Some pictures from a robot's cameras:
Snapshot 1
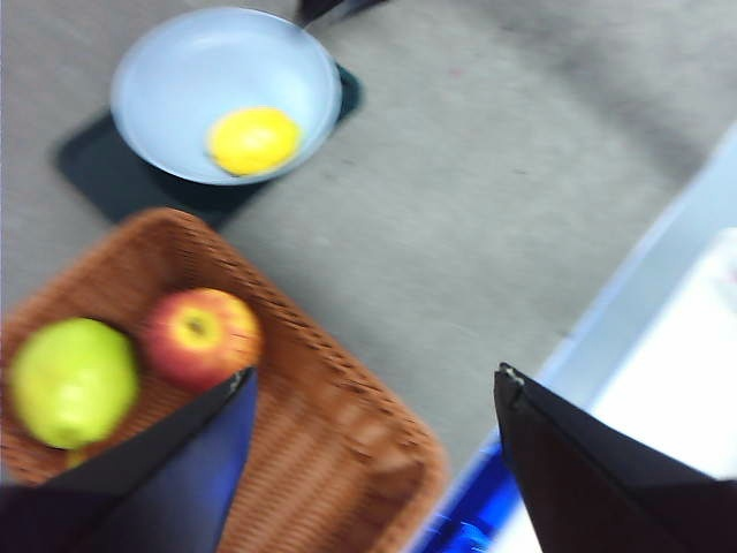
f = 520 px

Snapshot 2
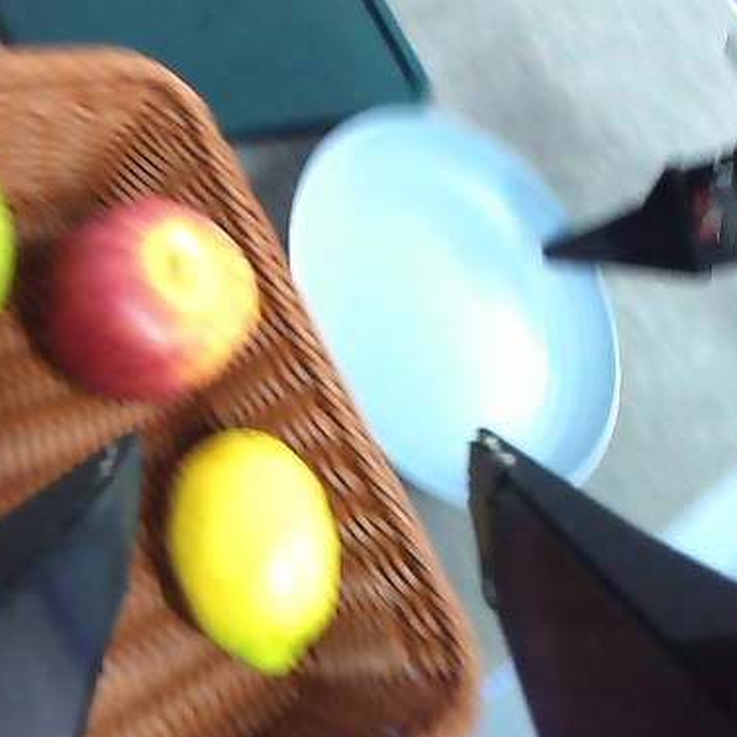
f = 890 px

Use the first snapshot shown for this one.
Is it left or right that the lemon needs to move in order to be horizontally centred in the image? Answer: right
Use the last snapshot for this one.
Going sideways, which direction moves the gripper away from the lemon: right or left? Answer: right
